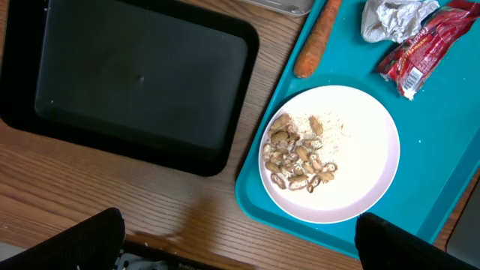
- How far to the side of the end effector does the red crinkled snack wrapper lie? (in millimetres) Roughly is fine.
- right 201 mm
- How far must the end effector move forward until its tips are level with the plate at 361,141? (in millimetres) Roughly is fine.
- 221 mm
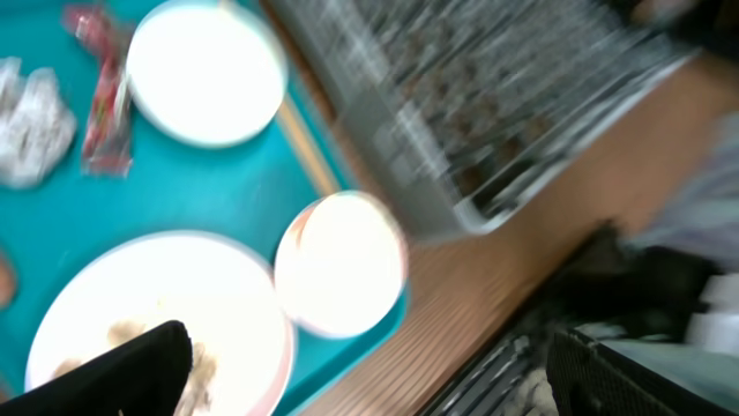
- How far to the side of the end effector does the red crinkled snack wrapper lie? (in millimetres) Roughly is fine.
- left 206 mm
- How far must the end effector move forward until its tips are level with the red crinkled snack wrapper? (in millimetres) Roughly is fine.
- 247 mm
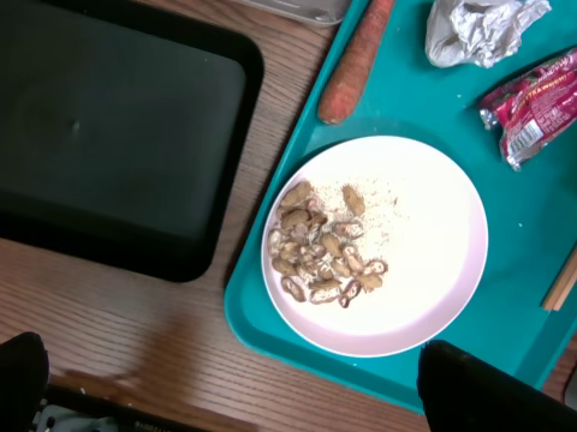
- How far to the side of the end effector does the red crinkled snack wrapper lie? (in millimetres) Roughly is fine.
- right 232 mm
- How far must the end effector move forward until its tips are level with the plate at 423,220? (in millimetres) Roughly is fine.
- 222 mm
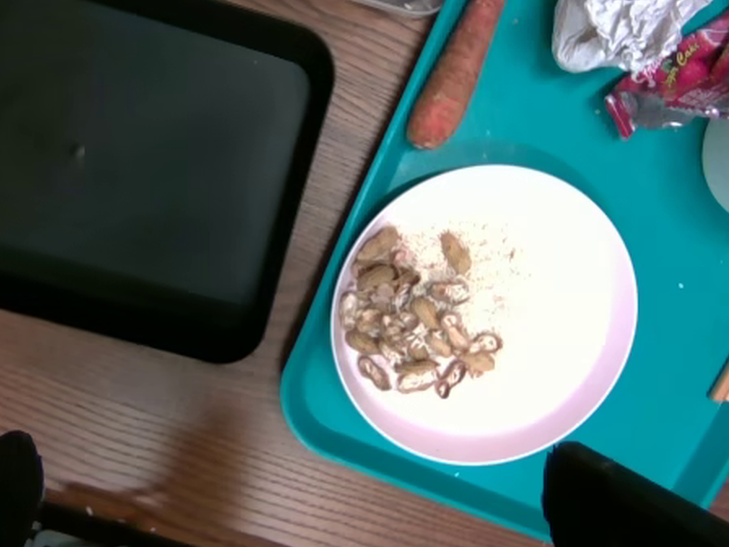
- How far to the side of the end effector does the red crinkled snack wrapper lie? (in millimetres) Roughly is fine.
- right 231 mm
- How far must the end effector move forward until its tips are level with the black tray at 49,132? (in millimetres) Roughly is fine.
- 240 mm
